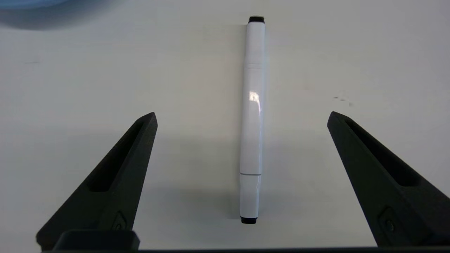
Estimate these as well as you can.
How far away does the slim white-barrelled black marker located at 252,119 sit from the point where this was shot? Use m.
About 0.176 m.
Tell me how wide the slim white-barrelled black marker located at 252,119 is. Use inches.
About 0.7 in.
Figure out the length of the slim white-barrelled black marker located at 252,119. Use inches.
About 6.2 in.
